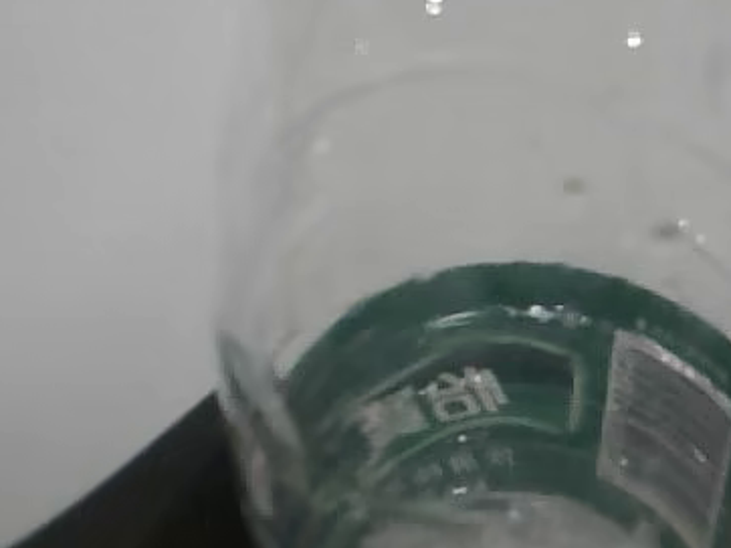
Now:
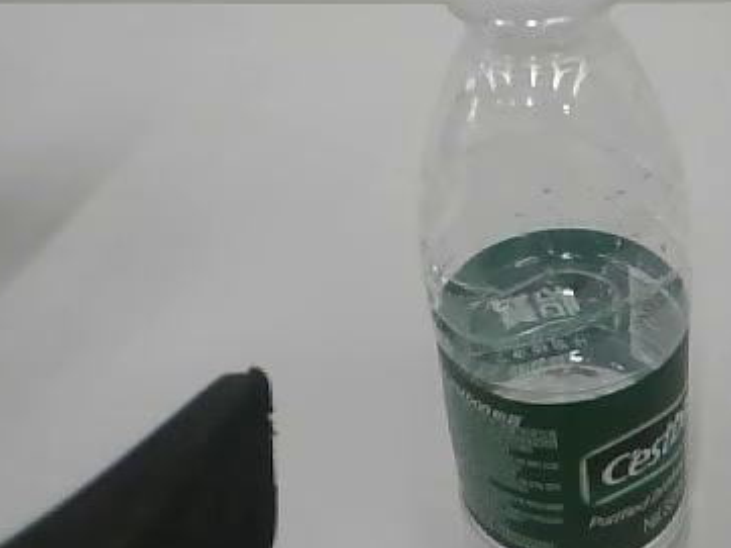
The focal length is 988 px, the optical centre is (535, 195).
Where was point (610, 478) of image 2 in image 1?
out of view
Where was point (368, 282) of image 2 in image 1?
[179, 303]
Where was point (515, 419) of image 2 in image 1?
out of view
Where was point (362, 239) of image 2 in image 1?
[185, 230]
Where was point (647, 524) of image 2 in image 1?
out of view
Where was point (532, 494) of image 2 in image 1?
out of view
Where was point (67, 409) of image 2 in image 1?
out of view
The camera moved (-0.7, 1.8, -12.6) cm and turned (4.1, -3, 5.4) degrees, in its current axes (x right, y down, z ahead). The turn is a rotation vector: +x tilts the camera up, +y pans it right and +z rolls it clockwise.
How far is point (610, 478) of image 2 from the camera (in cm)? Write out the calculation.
Same point in image 1: out of view, so can't triangulate
Depth ~ 21.7 cm
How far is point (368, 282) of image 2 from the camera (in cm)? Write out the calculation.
Same point in image 1: (179, 303)
Lens distortion: small
With the camera's turn undone = (179, 303) rotated by (-4.1, 3, -5.4) degrees = (248, 403)
Disparity in y = 403 - 282 = 121 px
Pixels from centre = 403 - 195 = 208 px
Depth = (focal length * move down - pixels from centre * move ahead) / disparity = (988 * 1.8 - 208 * (-12.6)) / 121 = (1778.4 - (-2620.8)) / 121 = 4399.2 / 121 = 36.4 cm
